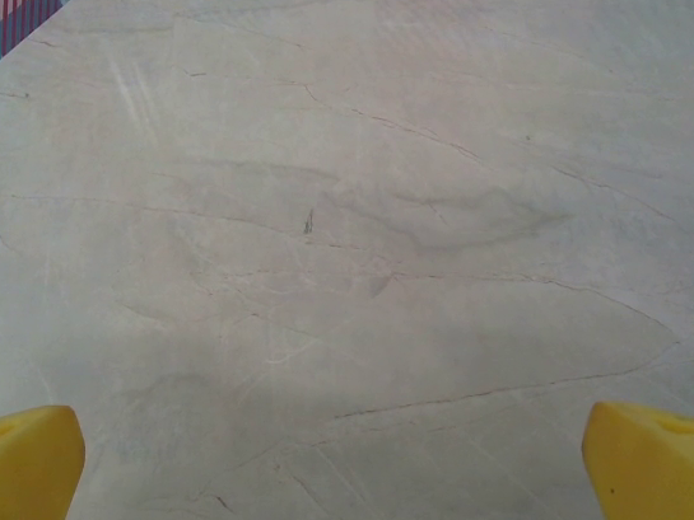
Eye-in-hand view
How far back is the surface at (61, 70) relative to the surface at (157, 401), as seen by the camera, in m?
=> 0.127 m
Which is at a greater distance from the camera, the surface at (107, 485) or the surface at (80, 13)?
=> The surface at (80, 13)
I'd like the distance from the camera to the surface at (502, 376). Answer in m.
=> 0.164 m
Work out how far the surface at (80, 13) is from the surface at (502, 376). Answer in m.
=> 0.360 m
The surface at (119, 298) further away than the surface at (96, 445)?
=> Yes
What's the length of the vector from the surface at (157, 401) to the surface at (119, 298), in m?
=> 0.047 m
